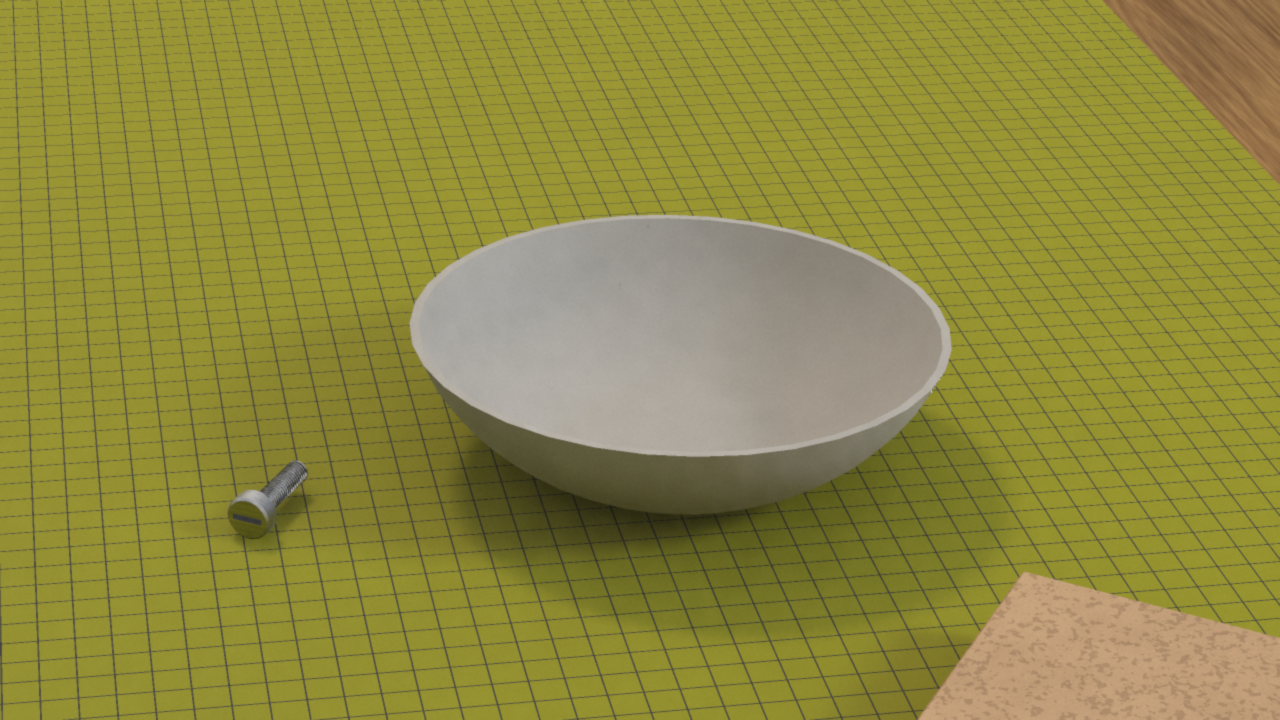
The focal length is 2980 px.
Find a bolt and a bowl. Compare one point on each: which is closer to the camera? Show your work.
Bolt: at (263, 503), depth ≈ 96.2 cm
Bowl: at (679, 358), depth ≈ 107.4 cm
Depths: 96.2 < 107.4
Closer: bolt
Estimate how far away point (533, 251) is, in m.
1.070
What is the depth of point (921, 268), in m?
1.169
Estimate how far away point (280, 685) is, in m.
0.892
